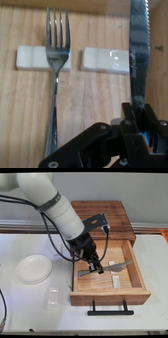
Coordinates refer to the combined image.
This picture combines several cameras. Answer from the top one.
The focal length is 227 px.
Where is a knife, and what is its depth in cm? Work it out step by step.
Location: (139, 60)
Edge pixels: (129, 56), (149, 56)
Apparent size = 149 - 129 = 20 px
Real size ~ 1.4 cm
Depth = focal length * real size / apparent size = 227 * 1.4 / 20 = 15.9 cm
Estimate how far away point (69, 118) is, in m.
0.322
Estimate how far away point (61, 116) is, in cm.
32.1
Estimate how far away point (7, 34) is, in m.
0.336
